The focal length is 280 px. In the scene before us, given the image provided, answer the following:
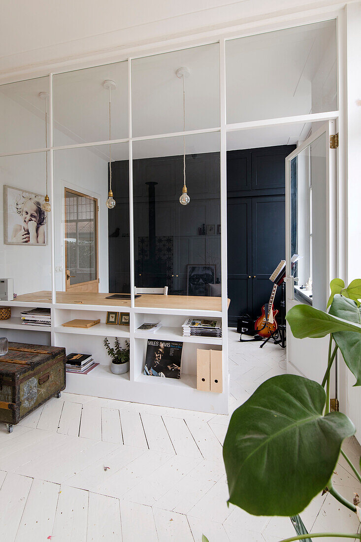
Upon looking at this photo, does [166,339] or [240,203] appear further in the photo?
[240,203]

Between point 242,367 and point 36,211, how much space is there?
2563 millimetres

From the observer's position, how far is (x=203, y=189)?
221 centimetres

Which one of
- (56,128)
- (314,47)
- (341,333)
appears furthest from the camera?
(56,128)

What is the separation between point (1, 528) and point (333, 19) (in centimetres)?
344

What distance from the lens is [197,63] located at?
2230 millimetres

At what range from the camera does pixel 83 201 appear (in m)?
2.53

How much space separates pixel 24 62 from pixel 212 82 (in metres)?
1.67

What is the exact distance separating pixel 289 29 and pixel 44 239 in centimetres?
255

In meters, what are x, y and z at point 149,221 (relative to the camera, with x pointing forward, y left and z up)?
(2.34, 0.25, 0.40)

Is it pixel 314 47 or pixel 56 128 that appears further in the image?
pixel 56 128

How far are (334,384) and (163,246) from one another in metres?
1.63

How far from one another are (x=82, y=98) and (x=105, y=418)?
105 inches

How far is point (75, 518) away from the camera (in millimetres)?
1280

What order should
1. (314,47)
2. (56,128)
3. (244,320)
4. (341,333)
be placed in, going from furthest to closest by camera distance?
(244,320) > (56,128) > (314,47) > (341,333)

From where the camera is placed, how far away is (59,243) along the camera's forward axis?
257 centimetres

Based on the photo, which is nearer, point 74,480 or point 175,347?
point 74,480

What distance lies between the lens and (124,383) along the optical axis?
2332 millimetres

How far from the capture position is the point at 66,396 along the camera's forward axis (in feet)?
7.94

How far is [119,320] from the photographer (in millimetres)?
2539

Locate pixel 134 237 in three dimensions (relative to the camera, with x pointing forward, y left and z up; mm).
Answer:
(2383, 383, 282)

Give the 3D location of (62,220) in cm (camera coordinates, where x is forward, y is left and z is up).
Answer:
(257, 107, 46)

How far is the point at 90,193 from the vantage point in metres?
2.50
